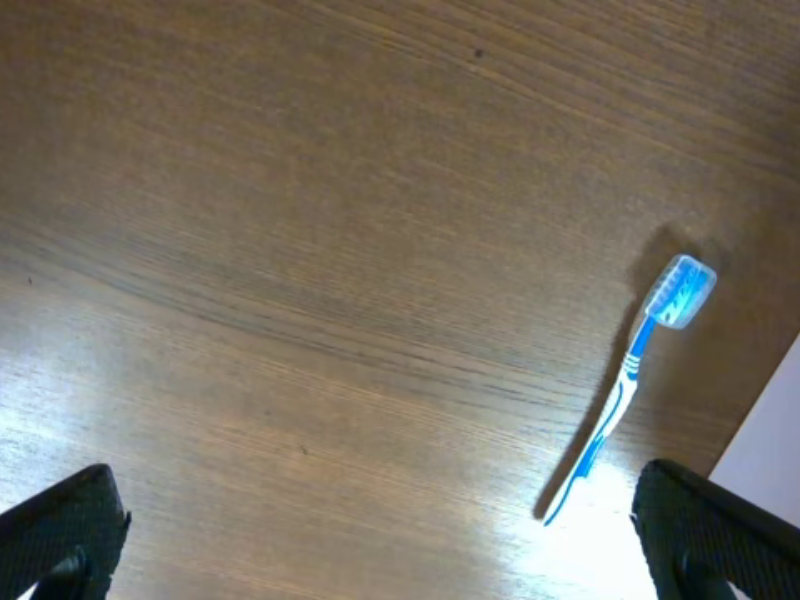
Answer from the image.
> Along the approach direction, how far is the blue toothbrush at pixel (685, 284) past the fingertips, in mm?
182 millimeters
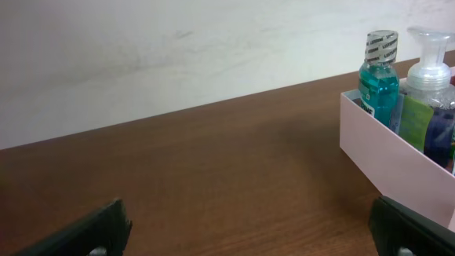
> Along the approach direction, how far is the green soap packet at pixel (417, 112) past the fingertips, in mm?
207 millimeters
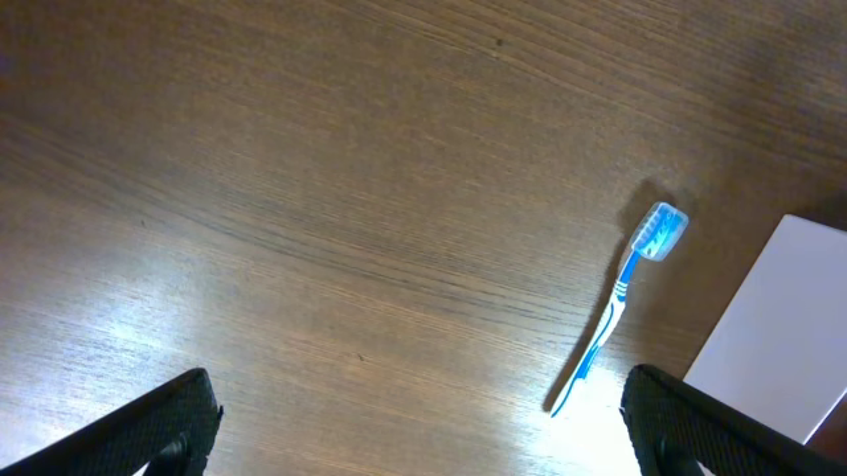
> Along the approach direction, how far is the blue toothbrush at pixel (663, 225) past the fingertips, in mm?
181 millimeters
